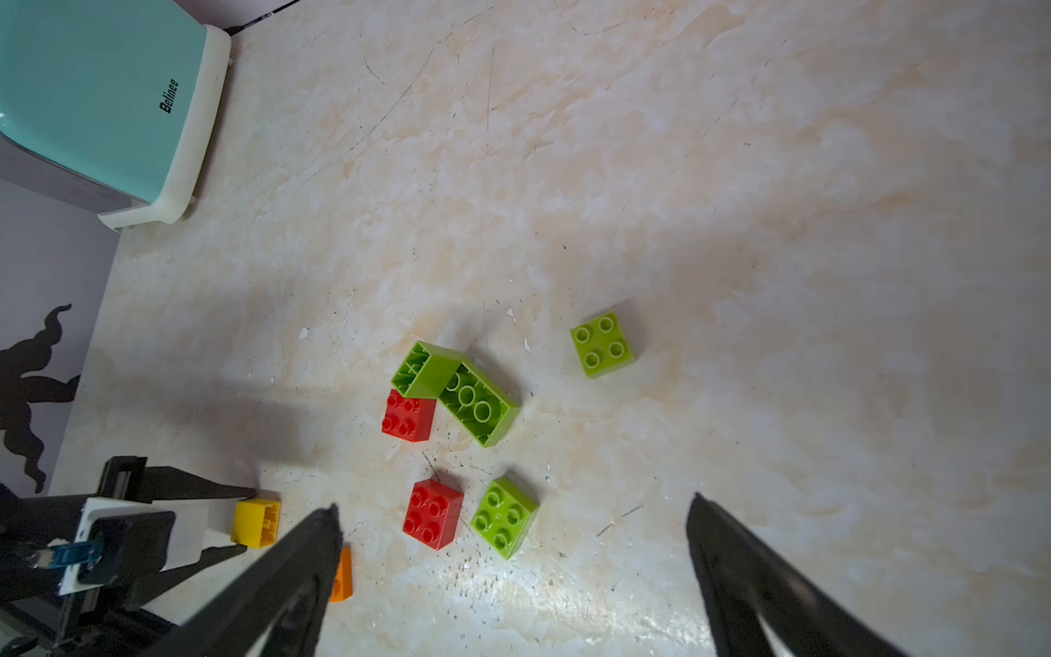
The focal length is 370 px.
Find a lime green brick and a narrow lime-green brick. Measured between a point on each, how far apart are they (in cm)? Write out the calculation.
Lime green brick: at (428, 366), depth ≈ 23.6 cm
Narrow lime-green brick: at (505, 514), depth ≈ 23.2 cm
Offset across the image ≈ 10.0 cm
Depth offset = 23.6 − 23.2 = 0.4 cm
Total distance = √(offset across the image² + depth offset²) = √(10.0² + 0.4²) = 10.0 cm
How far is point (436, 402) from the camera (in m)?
0.294
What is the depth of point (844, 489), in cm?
19.1
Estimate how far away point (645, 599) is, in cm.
21.4
